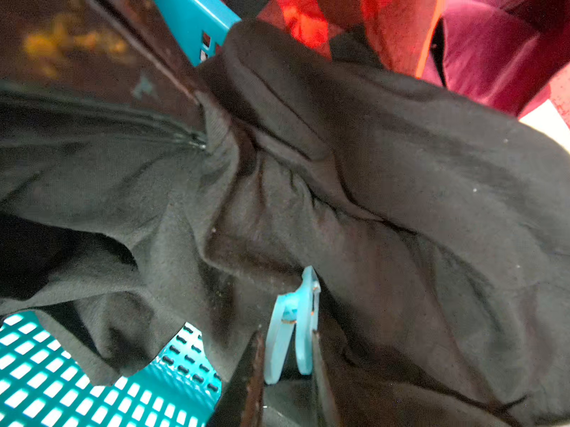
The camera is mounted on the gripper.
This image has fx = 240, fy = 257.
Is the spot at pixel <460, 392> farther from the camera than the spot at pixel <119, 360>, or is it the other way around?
The spot at pixel <119, 360>.
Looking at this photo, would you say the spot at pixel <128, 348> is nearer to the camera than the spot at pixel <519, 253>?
No.
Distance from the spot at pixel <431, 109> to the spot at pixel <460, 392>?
14 centimeters.
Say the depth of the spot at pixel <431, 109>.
10 centimeters.
